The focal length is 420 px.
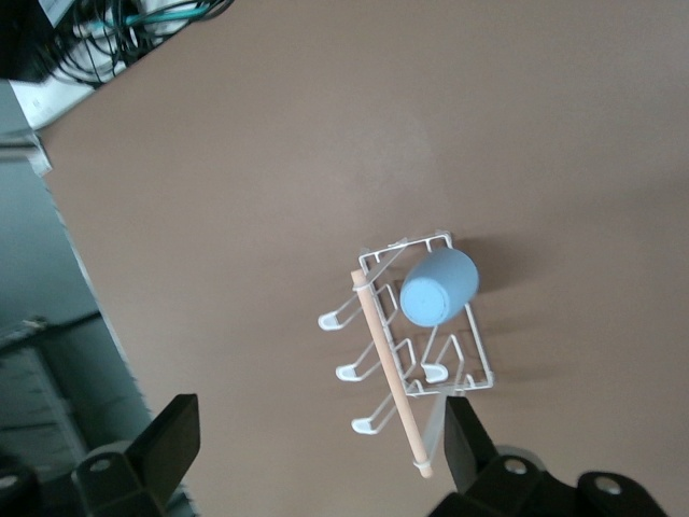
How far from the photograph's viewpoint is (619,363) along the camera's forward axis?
522mm

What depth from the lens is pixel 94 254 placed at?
0.847 m

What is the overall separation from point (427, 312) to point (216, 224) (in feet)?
1.403

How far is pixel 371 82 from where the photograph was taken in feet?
1.781

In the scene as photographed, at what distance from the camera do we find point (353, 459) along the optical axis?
73.7 cm

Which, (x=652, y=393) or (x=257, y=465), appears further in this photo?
(x=257, y=465)

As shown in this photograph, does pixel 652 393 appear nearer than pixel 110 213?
Yes

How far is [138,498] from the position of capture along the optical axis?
0.086 meters

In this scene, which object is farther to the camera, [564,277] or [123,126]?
[123,126]

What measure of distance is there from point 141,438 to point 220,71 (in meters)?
0.622

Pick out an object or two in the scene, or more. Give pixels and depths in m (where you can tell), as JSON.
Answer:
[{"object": "light-blue cup", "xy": [439, 284], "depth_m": 0.415}, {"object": "light wooden rod", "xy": [388, 372], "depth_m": 0.447}, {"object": "white wire cup holder", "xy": [473, 357]}]

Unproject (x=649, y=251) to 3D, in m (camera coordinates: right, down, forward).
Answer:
(0.348, -0.013, 0.477)

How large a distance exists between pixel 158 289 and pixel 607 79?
777mm

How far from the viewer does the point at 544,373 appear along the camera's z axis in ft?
1.847

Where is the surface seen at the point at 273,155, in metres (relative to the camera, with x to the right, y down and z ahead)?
(-0.111, -0.162, 0.628)

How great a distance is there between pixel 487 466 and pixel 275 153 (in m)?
0.580

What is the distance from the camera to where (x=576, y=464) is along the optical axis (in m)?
0.581

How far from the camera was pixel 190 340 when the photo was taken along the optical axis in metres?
0.809
